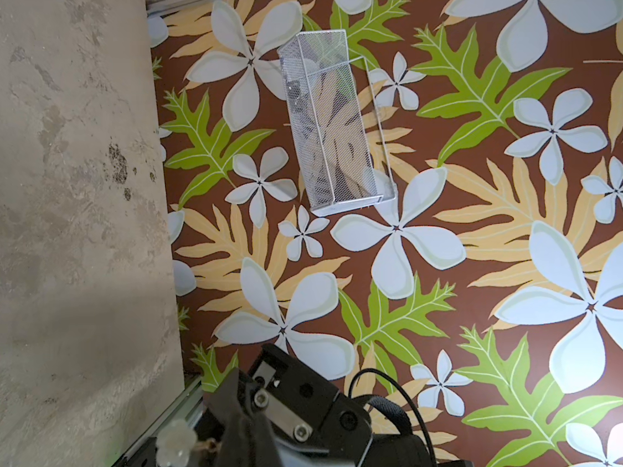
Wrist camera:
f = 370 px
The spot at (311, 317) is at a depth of 71.8 cm.
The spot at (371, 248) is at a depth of 71.3 cm.
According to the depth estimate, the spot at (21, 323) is 31.8 cm from the camera.
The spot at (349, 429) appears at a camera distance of 17.2 cm.
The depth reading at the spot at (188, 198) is 74.5 cm.
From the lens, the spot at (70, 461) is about 36.6 cm away.
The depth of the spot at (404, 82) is 72.1 cm.
